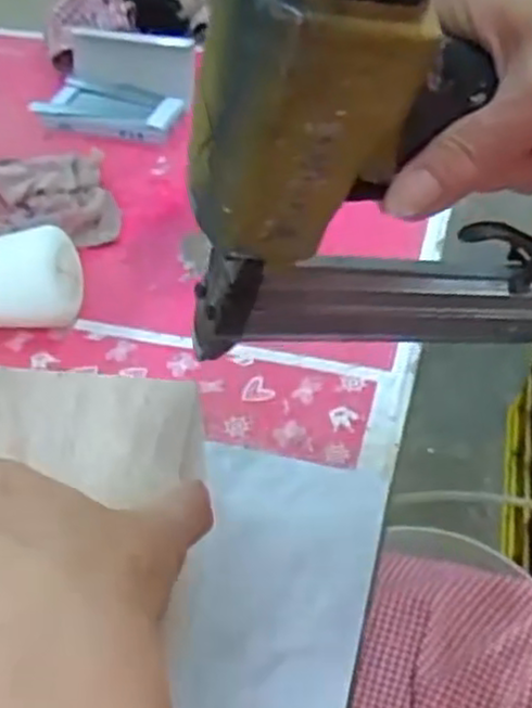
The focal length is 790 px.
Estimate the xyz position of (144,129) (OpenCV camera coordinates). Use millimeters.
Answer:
(-107, -196, 695)

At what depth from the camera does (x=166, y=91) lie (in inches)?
28.44

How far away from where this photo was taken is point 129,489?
307 mm

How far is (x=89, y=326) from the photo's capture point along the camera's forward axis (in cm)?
53.2

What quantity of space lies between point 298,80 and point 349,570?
0.802 ft

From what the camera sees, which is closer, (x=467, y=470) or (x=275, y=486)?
(x=275, y=486)

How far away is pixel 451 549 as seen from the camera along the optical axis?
2.506 ft

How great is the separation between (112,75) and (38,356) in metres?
0.340

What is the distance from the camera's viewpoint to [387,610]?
44.8 cm

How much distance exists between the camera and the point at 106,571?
0.208m

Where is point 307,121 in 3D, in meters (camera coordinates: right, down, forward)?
(0.012, -0.070, 0.244)

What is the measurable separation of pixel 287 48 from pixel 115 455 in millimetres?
173

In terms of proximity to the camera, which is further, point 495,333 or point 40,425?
point 495,333

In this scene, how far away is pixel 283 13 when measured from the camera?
22.2 centimetres

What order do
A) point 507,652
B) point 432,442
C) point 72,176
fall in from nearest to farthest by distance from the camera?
point 507,652 → point 72,176 → point 432,442

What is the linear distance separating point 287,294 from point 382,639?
0.226 metres

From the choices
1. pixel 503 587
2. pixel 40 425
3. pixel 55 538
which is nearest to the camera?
pixel 55 538

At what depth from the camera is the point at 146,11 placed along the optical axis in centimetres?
79.8

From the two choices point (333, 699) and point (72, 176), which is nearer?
point (333, 699)

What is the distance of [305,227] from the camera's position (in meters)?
0.277

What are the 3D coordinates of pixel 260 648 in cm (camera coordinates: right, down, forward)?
(-0.3, 13.5, 35.7)

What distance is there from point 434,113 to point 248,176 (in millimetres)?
70

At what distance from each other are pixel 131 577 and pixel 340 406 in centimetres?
27.4
